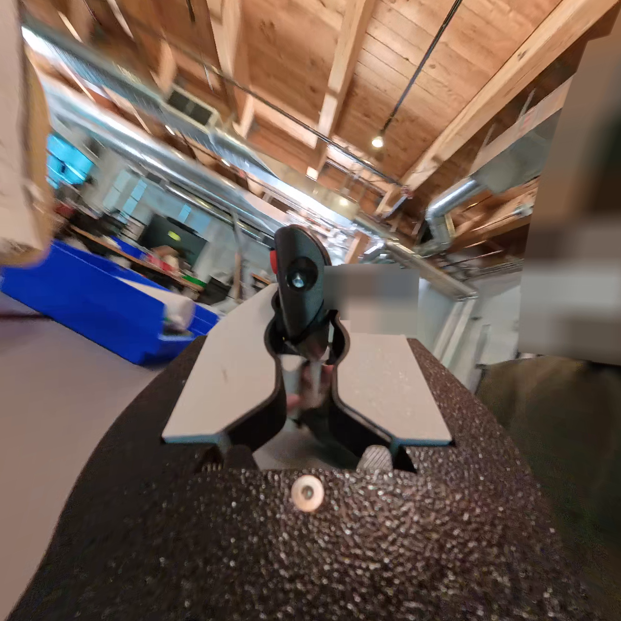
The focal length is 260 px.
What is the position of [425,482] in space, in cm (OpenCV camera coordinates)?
(2.2, 3.3, 5.1)

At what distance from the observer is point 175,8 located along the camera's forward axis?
300.0cm

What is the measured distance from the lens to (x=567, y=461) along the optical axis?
0.29m

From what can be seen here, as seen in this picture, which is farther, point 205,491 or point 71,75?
point 71,75

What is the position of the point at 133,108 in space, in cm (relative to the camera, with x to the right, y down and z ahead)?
(-316.2, -359.3, 470.2)

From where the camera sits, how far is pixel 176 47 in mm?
2734

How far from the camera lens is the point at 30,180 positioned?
0.953 feet

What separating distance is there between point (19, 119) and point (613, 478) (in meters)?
0.70

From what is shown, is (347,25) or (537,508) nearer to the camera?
(537,508)

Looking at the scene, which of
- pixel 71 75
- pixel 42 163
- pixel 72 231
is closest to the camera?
pixel 42 163

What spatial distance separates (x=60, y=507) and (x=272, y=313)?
0.608ft

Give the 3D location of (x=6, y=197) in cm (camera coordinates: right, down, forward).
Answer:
(-29.9, -11.1, 25.8)

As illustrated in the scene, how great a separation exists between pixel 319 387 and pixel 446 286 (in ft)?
13.71

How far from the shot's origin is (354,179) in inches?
165.08

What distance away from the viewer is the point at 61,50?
10.902ft

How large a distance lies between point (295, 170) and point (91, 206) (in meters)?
3.57

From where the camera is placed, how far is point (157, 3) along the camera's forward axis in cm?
305.8

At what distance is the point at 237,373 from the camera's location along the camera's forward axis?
0.258ft

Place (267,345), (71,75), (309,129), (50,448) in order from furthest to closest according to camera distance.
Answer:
(71,75) → (309,129) → (50,448) → (267,345)

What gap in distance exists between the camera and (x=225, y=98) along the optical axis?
3934 millimetres

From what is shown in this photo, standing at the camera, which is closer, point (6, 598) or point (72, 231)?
point (6, 598)

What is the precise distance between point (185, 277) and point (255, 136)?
270.5 centimetres

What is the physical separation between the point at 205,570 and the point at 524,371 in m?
0.50
